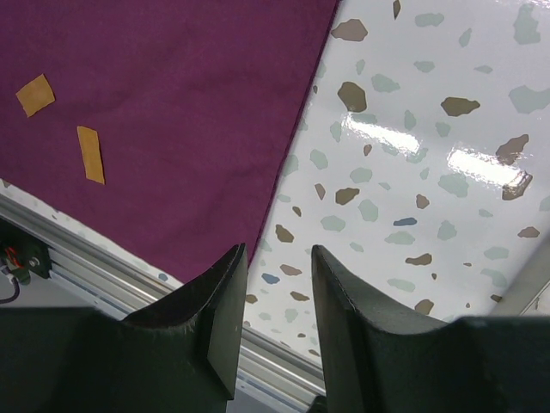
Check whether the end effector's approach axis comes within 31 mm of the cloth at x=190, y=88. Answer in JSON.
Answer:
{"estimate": false}
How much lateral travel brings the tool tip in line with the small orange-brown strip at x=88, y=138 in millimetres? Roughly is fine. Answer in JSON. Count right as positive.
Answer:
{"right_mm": -185}
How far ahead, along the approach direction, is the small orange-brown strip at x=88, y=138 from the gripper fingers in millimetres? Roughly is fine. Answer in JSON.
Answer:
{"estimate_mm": 179}
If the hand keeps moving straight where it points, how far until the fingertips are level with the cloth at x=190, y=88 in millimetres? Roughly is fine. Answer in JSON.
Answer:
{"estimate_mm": 151}
